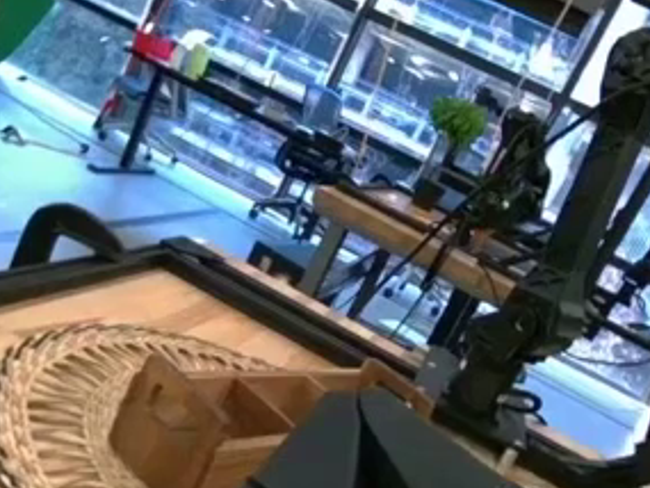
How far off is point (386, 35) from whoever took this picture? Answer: Roughly 4274 millimeters.
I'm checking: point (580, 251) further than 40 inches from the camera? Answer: Nope.
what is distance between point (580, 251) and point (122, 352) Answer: Roughly 441 millimeters.
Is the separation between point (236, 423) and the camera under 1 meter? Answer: Yep.
